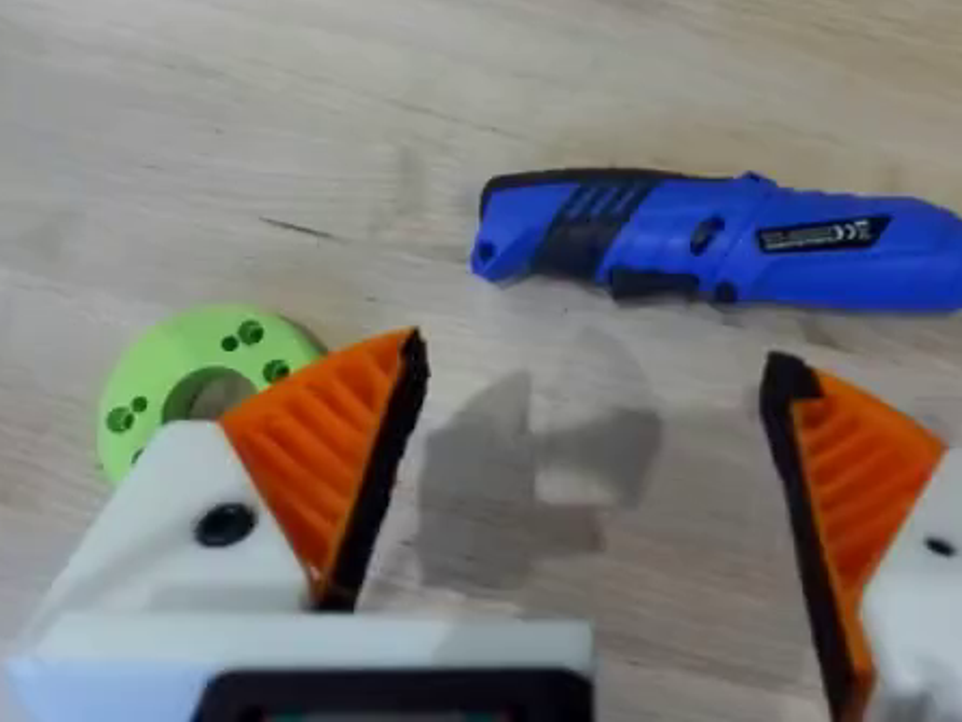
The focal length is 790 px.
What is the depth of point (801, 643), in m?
0.305
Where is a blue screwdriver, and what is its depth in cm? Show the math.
Pixel: (730, 238)
Edge pixels: (754, 302), (760, 175)
Apparent span = sqrt((760 - 754)**2 + (302 - 175)**2) = 127 px
Real span ~ 4.9 cm
Depth = focal length * real span / apparent span = 790 * 4.9 / 127 = 30.5 cm
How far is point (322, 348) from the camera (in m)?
0.323
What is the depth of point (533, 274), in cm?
33.3
